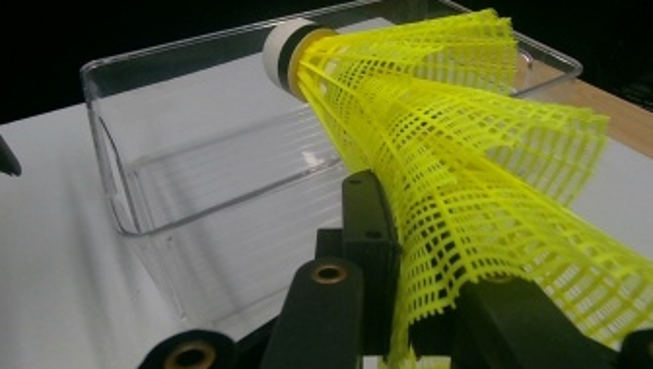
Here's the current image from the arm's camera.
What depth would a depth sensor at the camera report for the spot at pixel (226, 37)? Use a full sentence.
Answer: The camera's distance to the spot at pixel (226, 37) comes out to 0.281 m.
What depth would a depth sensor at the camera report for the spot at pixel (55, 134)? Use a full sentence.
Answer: The camera's distance to the spot at pixel (55, 134) comes out to 0.337 m.
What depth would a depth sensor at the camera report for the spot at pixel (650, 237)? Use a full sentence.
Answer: The camera's distance to the spot at pixel (650, 237) comes out to 0.241 m.
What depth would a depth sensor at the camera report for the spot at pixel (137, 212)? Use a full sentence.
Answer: The camera's distance to the spot at pixel (137, 212) comes out to 0.271 m.
